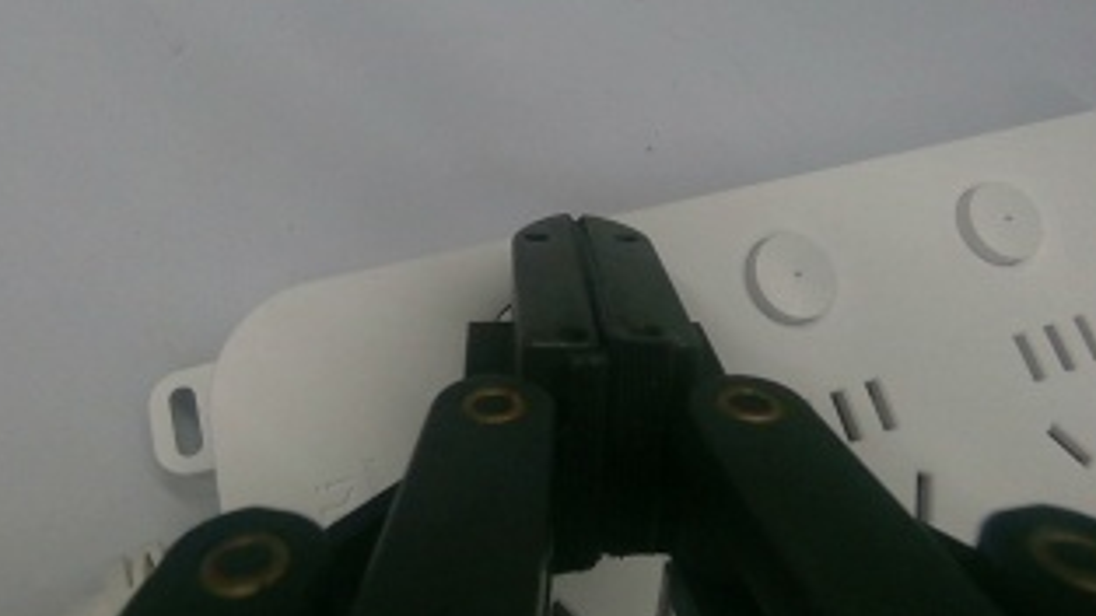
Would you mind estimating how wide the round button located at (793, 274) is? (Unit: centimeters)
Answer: 1.5
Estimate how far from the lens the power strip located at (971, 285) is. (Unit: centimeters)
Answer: 12.7
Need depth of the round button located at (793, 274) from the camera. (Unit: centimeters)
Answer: 12.1
